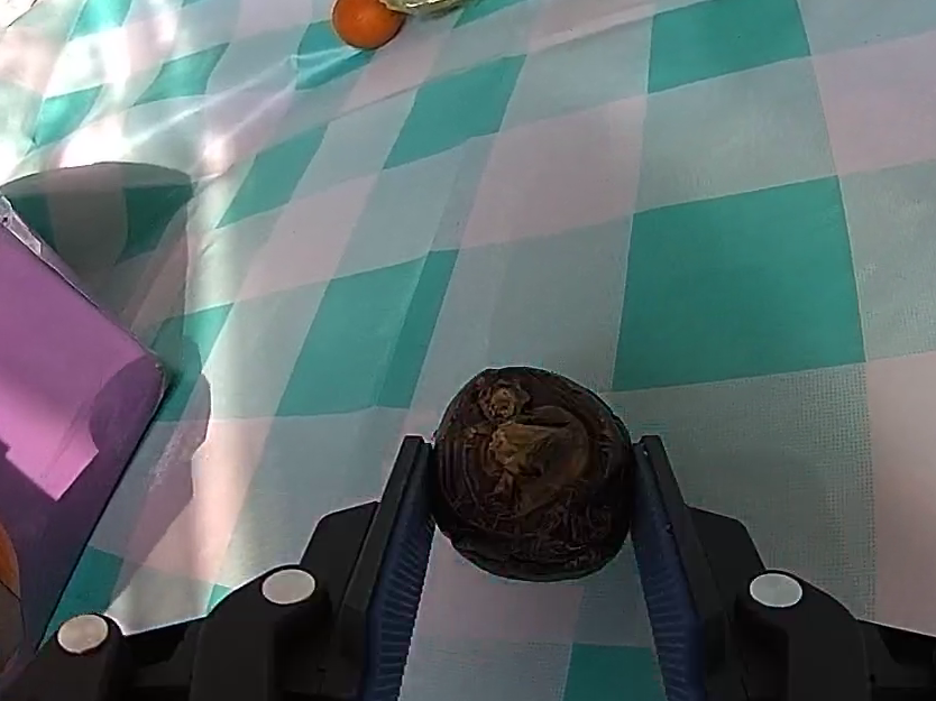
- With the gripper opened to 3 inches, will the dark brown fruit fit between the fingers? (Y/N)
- Y
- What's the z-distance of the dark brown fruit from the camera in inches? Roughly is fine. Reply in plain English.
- Seen from the camera, the dark brown fruit lies at a depth of 4 inches.
